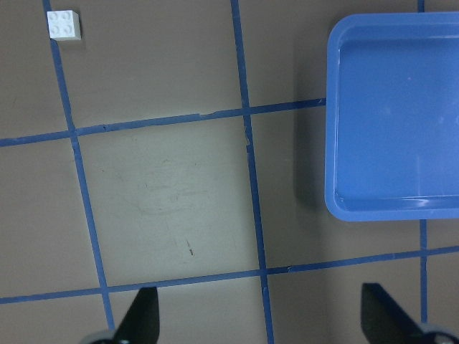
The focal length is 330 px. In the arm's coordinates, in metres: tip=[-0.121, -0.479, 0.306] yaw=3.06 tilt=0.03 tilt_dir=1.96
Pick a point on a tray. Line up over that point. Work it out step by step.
Tray: pixel (392, 143)
Going straight down, the gripper lands at: (238, 182)
Error right in the image ≈ 0.215 m
Error up in the image ≈ 0.052 m
Image right, in the arm's axes = (cos(yaw), sin(yaw)) = (cos(3.06), sin(3.06)) = (-0.997, 0.082)
Image up, in the arm's axes = (-sin(yaw), cos(yaw)) = (-0.082, -0.997)
Move = error right × image right + error up × image up = 0.215 × (-0.997, 0.082) + 0.052 × (-0.082, -0.997) = (-0.219, -0.034) m
Target = tip + move = (-0.121, -0.479) + (-0.219, -0.034) = (-0.340, -0.513) m
Distance to move = √((-0.219)² + (-0.034)²) = 0.222 m
Already lined up (within 0.02 m)? 0.222 ≥ 0.02, so no
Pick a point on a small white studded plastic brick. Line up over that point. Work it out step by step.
Small white studded plastic brick: pixel (62, 21)
Going straight down, the gripper lands at: (238, 182)
Error right in the image ≈ -0.218 m
Error up in the image ≈ 0.215 m
Image right, in the arm's axes = (cos(yaw), sin(yaw)) = (cos(3.06), sin(3.06)) = (-0.997, 0.082)
Image up, in the arm's axes = (-sin(yaw), cos(yaw)) = (-0.082, -0.997)
Move = error right × image right + error up × image up = -0.218 × (-0.997, 0.082) + 0.215 × (-0.082, -0.997) = (0.200, -0.232) m
Target = tip + move = (-0.121, -0.479) + (0.200, -0.232) = (0.079, -0.711) m
Distance to move = √(0.200² + (-0.232)²) = 0.306 m
Already lined up (within 0.02 m)? 0.306 ≥ 0.02, so no
